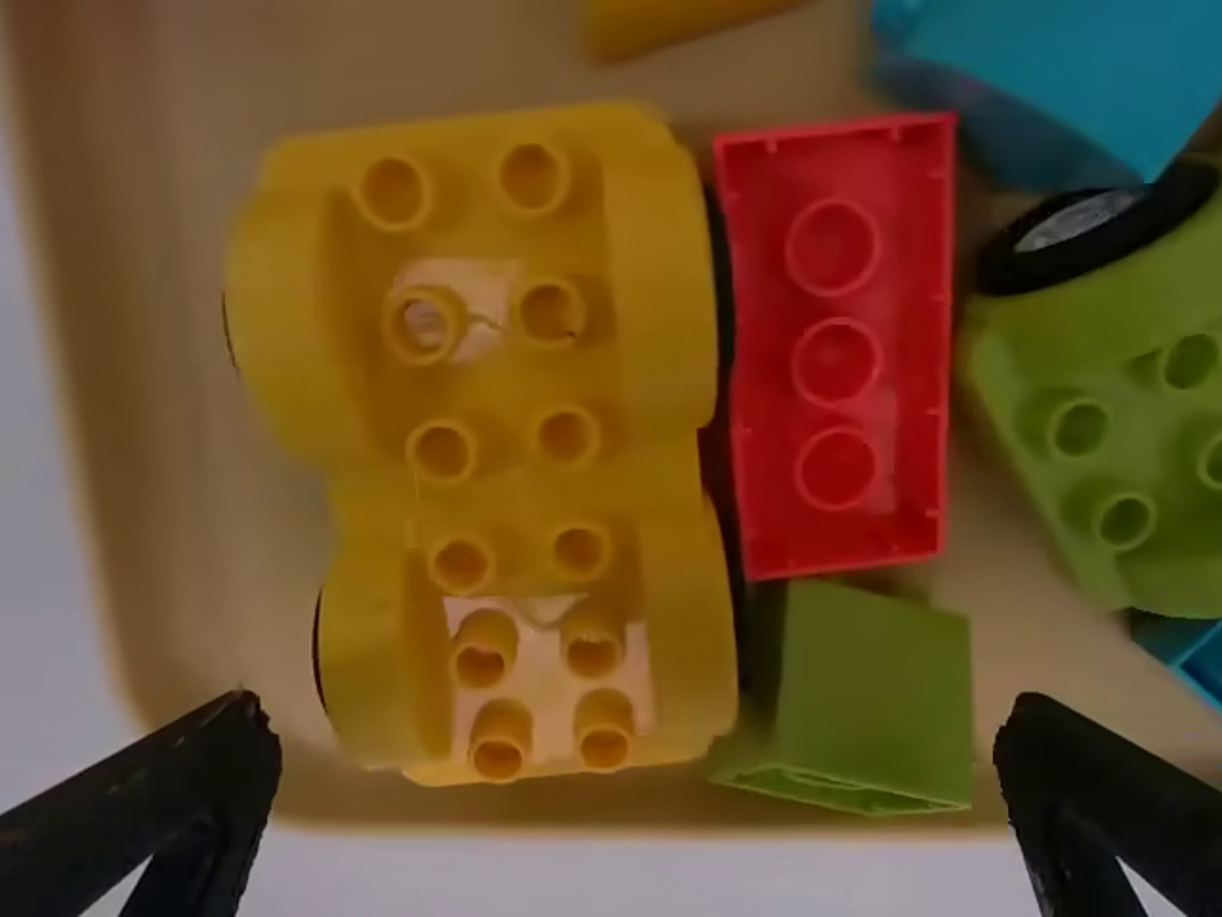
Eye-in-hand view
* **estimated depth of the red block at (781,409) (inches):** 4
* **sensor-to-green block at (875,690) distance (inches):** 4
